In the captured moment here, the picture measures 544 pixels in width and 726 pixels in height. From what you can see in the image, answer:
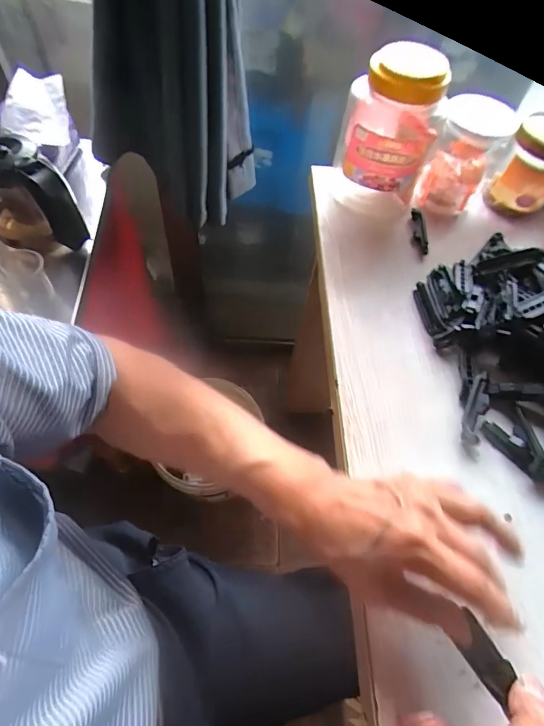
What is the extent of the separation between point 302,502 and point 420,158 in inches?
15.85

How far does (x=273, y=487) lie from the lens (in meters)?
0.30

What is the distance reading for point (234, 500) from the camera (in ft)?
3.34

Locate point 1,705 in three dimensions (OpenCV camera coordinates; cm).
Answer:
(-13.0, 16.5, 19.5)

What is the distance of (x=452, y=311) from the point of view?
1.494 ft

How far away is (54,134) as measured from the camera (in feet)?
1.91

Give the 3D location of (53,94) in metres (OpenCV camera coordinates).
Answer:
(-0.323, -0.396, 0.597)

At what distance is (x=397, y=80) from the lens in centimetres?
43.2

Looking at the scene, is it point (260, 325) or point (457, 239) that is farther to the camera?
point (260, 325)

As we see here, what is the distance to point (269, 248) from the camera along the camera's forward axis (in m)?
1.32

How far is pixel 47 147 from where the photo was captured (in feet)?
1.94

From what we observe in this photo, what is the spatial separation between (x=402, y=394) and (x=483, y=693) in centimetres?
23.7

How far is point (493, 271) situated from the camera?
17.97 inches

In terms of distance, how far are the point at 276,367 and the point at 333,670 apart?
0.85 meters

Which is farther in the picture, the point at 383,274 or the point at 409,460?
the point at 383,274

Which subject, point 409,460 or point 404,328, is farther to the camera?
point 404,328

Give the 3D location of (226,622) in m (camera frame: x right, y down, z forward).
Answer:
(-0.053, 0.299, 0.465)

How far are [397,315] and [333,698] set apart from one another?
1.553ft

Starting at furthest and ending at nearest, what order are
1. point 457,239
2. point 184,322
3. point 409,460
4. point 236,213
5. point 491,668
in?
point 184,322 → point 236,213 → point 457,239 → point 409,460 → point 491,668

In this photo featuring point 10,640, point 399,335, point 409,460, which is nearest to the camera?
point 10,640

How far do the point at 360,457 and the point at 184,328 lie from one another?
1105 millimetres

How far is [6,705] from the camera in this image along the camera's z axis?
0.649 feet

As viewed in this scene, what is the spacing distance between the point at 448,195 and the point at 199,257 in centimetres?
106.1
